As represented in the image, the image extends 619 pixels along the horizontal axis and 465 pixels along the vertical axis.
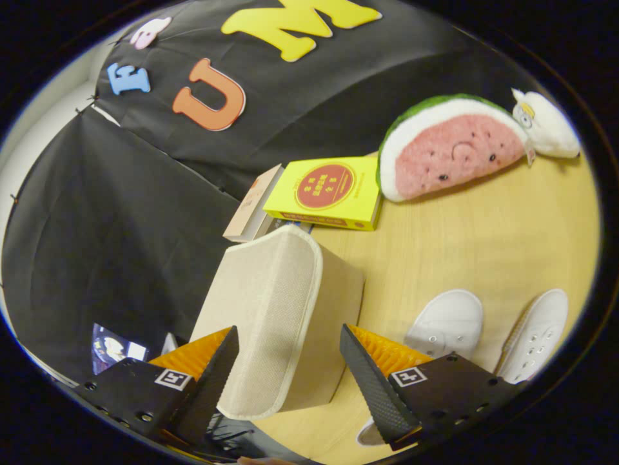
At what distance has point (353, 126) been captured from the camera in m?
0.50

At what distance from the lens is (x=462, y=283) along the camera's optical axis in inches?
7.79

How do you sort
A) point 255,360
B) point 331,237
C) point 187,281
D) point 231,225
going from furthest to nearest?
point 187,281, point 231,225, point 331,237, point 255,360

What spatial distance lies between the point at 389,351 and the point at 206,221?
965 mm

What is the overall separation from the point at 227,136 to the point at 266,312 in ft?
2.41

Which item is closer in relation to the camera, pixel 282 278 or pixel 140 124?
pixel 282 278

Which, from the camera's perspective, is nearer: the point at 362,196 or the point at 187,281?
the point at 362,196

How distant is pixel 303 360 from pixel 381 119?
0.60 meters

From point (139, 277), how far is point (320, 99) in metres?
1.04

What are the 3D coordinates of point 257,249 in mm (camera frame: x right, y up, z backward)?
(-63, -24, -248)

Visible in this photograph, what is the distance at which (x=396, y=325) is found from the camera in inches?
9.03

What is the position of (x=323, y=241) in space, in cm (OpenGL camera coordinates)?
(3.0, -2.3, -44.0)

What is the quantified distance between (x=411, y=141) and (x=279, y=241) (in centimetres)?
23.2

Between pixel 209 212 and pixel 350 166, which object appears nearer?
pixel 350 166

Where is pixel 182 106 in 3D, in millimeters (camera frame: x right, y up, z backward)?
(-470, 563, -535)

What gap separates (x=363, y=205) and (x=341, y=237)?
0.09 meters

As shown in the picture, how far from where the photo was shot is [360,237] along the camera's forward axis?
374 millimetres

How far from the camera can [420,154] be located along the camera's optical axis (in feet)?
0.77

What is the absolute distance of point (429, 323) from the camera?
0.651 feet

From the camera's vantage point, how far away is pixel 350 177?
1.294ft

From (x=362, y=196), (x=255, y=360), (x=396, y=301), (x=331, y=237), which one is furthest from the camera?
(x=331, y=237)

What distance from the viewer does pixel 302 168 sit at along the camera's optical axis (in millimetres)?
481

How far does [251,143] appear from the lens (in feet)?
2.15
